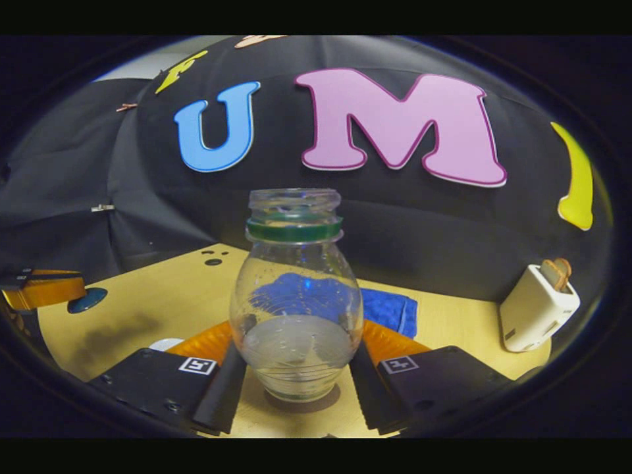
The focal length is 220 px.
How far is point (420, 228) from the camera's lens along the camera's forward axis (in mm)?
430

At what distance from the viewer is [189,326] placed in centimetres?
32.1

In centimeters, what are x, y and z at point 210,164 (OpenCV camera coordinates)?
(-29.7, -24.9, 55.0)

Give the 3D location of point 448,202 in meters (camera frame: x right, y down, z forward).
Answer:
(0.275, -0.087, 0.383)

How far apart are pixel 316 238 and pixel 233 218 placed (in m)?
0.608

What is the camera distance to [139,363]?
52 mm

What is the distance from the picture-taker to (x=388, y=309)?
0.373 meters

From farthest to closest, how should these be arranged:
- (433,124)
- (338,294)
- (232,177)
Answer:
(232,177)
(433,124)
(338,294)

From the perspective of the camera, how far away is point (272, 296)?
0.081 meters

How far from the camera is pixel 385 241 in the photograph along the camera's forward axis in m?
0.473

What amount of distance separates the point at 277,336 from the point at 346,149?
43.5cm

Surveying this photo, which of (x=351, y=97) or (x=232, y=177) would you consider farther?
(x=232, y=177)

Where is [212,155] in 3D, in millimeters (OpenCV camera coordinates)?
(-285, -278, 535)

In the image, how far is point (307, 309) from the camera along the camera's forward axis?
0.082 metres

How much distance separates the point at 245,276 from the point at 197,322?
35.7cm

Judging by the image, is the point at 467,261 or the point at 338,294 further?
the point at 467,261

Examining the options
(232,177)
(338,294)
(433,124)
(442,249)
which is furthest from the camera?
(232,177)

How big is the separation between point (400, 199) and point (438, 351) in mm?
398

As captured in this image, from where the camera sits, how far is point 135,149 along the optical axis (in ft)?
1.870

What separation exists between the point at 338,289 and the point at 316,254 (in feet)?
0.065

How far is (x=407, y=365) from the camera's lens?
7.1 centimetres

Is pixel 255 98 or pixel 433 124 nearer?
pixel 433 124

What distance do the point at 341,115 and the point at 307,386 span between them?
49.1cm
